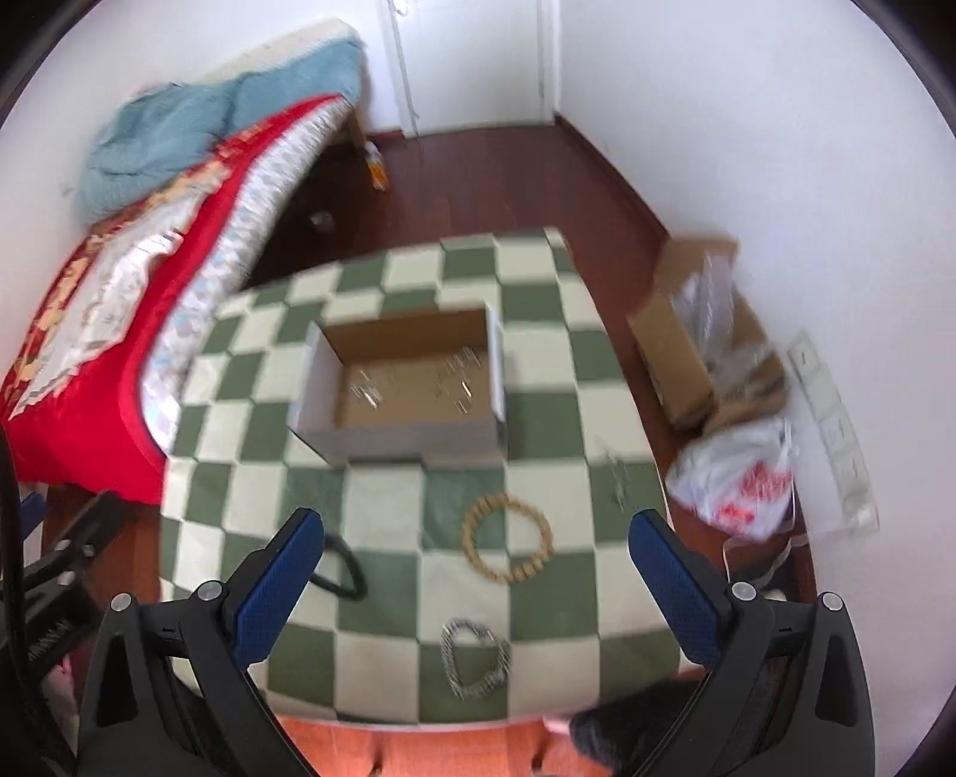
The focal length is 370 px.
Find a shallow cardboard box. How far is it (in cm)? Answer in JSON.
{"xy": [386, 433], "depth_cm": 29.4}
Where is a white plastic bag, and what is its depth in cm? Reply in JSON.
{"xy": [735, 479], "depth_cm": 57.2}
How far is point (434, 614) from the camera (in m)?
0.27
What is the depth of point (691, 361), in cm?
66.5
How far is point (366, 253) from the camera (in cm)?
120.3
